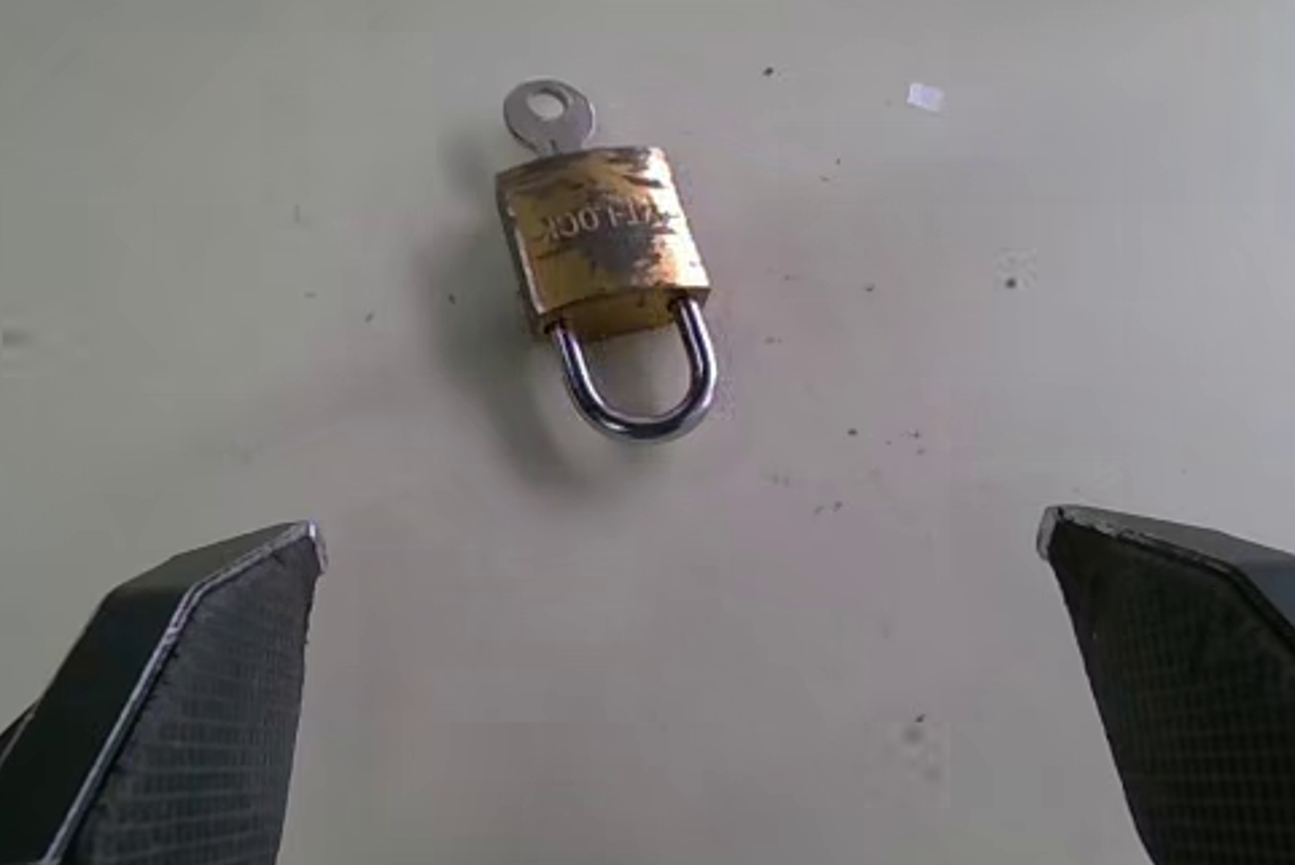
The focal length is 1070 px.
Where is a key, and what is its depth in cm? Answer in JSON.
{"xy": [542, 117], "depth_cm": 16.1}
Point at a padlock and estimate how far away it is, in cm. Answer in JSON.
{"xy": [607, 246], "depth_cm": 14.2}
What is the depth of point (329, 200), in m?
0.153
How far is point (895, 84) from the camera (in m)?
0.170
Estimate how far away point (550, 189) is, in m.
0.147
